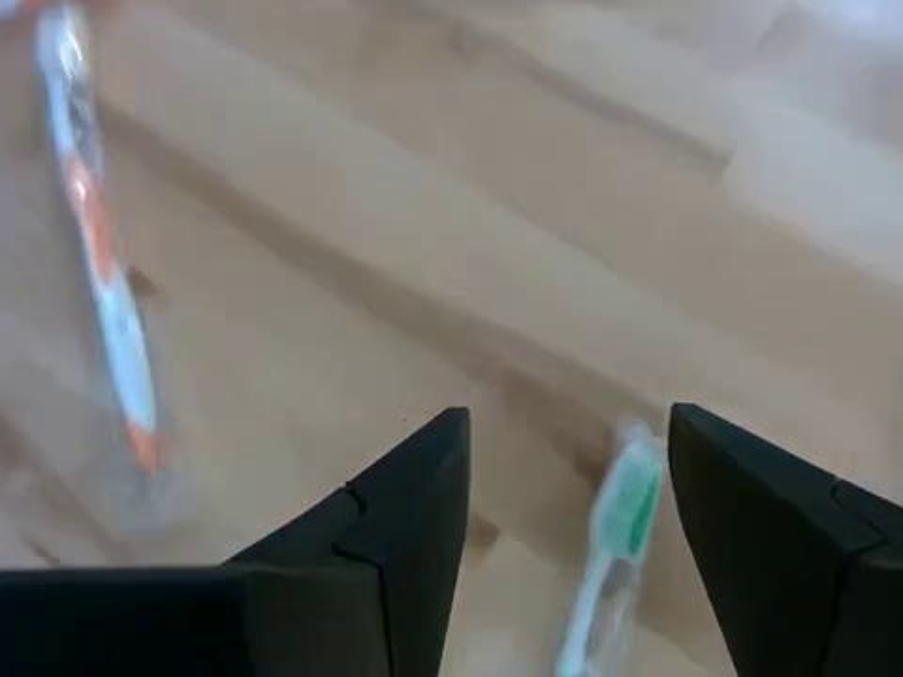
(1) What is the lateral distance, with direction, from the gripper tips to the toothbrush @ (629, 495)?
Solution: Right by 0.8 in
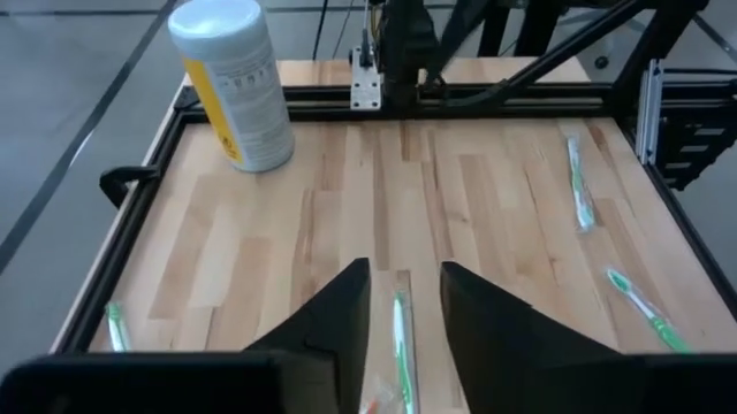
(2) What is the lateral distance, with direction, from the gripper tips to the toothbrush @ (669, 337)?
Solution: Right by 12.3 in
